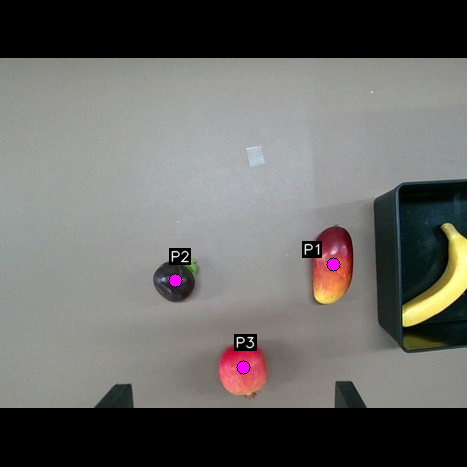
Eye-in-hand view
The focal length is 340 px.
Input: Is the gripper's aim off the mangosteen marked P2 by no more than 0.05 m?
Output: no
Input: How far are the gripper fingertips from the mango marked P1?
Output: 0.38 m
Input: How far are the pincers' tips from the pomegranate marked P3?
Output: 0.35 m
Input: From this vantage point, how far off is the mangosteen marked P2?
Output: 0.50 m
